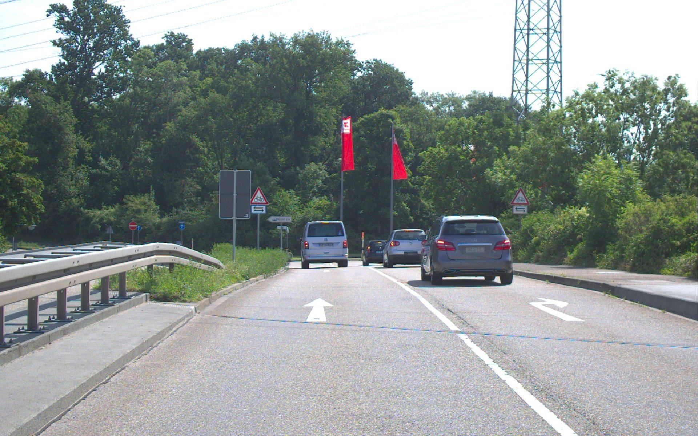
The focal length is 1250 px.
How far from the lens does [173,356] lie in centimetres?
1303

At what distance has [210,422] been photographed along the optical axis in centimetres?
898

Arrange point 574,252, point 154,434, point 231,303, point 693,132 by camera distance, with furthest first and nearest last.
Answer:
point 693,132
point 574,252
point 231,303
point 154,434

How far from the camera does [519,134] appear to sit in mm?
68461

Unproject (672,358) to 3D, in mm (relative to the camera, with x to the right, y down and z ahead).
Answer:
(3418, 1503, 13055)

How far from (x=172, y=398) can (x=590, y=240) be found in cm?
3327

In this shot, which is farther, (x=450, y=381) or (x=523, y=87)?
(x=523, y=87)

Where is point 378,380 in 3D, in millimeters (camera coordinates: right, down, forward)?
(296, 1511, 11368)

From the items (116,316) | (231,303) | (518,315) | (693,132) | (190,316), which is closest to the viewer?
(116,316)

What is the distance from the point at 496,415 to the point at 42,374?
3.75 meters

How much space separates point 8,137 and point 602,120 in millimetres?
34846

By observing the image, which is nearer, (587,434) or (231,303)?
(587,434)

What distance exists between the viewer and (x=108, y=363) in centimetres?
1130

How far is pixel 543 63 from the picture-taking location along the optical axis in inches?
2989

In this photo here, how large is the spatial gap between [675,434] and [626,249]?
28.0 m

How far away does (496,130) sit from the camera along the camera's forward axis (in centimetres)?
7066

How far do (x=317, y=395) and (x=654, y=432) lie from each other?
9.51 ft

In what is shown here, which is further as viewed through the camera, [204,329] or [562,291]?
[562,291]

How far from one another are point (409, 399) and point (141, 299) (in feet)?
27.6

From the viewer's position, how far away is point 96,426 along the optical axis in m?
8.76

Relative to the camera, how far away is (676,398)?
10287 mm

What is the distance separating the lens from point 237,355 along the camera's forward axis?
13.1 meters

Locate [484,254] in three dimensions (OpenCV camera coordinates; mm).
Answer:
(2874, 845, 25904)
